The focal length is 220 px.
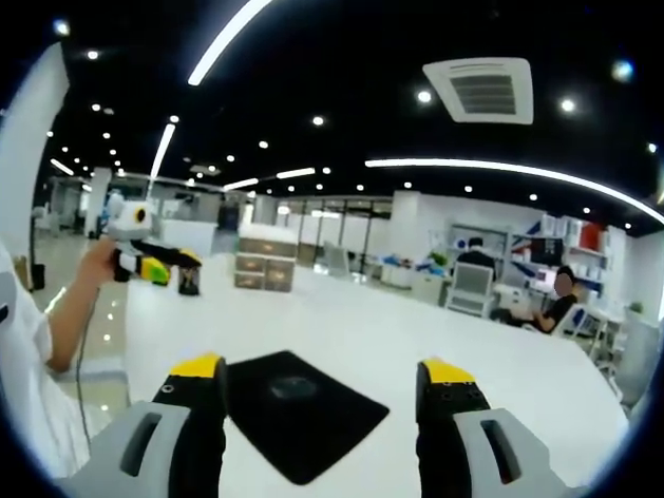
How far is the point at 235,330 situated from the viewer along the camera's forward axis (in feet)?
1.541

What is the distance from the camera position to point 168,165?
501.3cm

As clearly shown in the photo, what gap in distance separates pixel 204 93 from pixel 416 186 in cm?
489.7

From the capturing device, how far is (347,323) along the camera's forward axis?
0.654 m

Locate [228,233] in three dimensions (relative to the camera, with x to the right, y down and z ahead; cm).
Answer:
(-299.6, -46.5, 600.6)

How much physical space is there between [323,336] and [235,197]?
6372mm

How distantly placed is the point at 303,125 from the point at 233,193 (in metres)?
3.594

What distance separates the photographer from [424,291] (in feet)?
8.510

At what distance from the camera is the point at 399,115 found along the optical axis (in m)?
2.590

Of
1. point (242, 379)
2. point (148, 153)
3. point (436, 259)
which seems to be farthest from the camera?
point (148, 153)

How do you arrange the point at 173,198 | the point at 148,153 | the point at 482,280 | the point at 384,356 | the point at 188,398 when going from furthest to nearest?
the point at 173,198
the point at 148,153
the point at 482,280
the point at 384,356
the point at 188,398

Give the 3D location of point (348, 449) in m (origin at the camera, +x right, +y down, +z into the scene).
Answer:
(0.023, 0.247, 0.192)

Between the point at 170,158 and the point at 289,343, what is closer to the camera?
the point at 289,343

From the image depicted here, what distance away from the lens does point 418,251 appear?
5124 millimetres

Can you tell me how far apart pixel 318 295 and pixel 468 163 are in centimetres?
333.6

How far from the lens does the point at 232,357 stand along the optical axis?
36.1 centimetres

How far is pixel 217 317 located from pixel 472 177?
5.054 m

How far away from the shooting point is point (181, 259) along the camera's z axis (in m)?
0.309

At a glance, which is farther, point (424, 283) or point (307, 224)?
point (307, 224)

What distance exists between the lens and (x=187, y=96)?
2.238m

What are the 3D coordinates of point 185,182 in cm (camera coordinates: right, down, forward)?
(-499.4, -236.1, 622.9)

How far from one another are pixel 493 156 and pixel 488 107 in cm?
189.3

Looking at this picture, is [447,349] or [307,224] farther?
[307,224]
